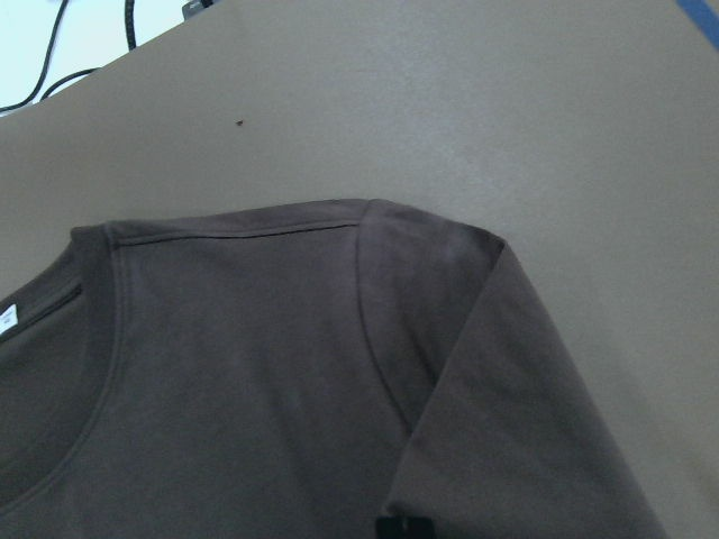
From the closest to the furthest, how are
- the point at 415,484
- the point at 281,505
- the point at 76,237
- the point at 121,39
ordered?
the point at 415,484
the point at 281,505
the point at 76,237
the point at 121,39

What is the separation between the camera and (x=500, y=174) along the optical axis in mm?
237

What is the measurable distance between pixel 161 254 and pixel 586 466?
0.211m

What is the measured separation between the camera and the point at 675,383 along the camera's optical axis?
201mm

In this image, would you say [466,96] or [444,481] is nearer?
[444,481]

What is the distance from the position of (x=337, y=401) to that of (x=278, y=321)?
4.6 centimetres

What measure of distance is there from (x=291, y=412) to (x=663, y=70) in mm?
227

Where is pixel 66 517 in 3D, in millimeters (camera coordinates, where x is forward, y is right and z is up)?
(234, -133, -113)

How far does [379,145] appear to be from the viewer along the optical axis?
25.3cm

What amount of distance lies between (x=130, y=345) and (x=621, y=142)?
24.6 cm

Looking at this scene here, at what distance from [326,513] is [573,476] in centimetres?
9.8

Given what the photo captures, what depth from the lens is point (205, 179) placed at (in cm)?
26.8

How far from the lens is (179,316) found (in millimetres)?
250

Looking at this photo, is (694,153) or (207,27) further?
(207,27)

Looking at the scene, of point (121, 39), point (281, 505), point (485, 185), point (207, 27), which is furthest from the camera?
point (121, 39)

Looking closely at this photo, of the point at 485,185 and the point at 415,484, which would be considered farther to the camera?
the point at 485,185

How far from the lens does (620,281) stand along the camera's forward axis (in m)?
0.215

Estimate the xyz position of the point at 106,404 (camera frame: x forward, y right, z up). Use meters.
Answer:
(0.245, -0.120, -0.065)

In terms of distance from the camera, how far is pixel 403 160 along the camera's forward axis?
0.817ft

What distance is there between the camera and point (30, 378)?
10.10 inches

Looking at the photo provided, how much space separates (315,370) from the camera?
22.9cm

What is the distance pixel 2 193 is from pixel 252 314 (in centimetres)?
17.0

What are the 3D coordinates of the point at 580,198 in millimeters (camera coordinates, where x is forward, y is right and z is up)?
(227, 96, 30)
